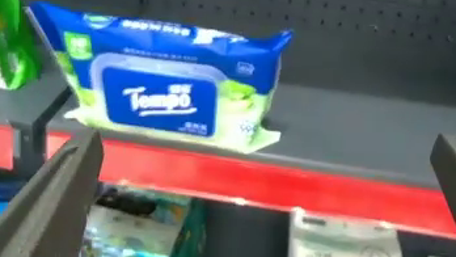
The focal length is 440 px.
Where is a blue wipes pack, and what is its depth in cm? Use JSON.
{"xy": [173, 80], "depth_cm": 34.1}
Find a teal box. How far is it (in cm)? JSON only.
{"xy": [140, 255], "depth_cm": 54.4}
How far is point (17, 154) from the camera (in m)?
0.391
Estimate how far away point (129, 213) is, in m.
0.578
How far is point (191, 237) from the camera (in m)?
0.658
